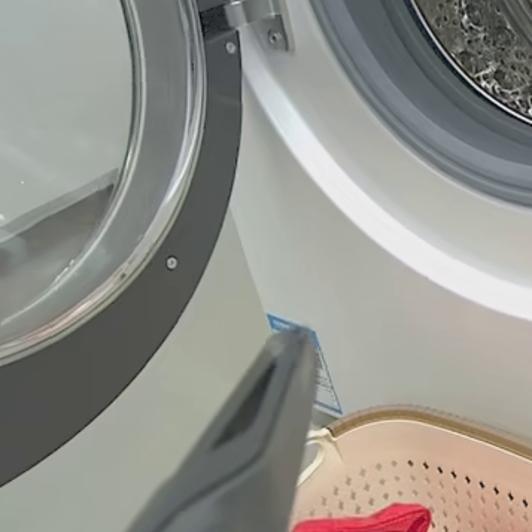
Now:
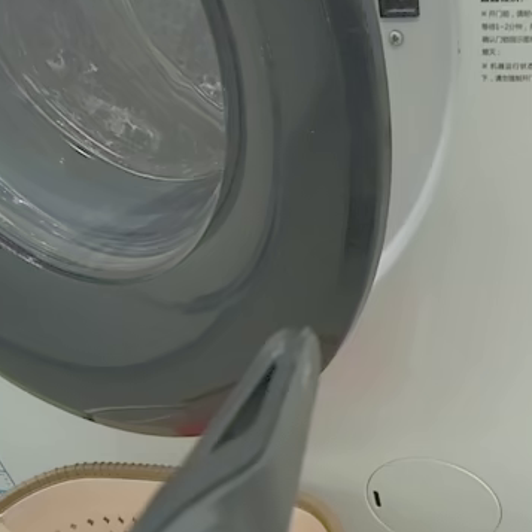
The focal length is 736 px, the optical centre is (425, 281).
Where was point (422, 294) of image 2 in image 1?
out of view
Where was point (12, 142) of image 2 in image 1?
[403, 67]
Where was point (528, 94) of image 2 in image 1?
out of view
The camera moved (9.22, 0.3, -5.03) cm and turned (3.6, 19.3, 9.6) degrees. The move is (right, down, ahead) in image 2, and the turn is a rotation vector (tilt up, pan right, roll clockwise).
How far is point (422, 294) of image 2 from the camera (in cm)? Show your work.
Same point in image 1: out of view, so can't triangulate
Depth ~ 46.4 cm
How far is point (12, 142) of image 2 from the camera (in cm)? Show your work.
Same point in image 1: (403, 67)
Lens distortion: small
Corrected for the turn = (403, 67) rotated by (-3.6, -19.3, -9.6) degrees = (111, 131)
Disparity in x = 111 - 12 = 99 px
Pixels from centre = 111 - 425 = -314 px
Depth = (focal length * move right - pixels from centre * move ahead) / disparity = (736 * 9.22 - (-314) * (-5.03)) / 99 = (6785.92 - 1579.42) / 99 = 5206.5 / 99 = 52.6 cm
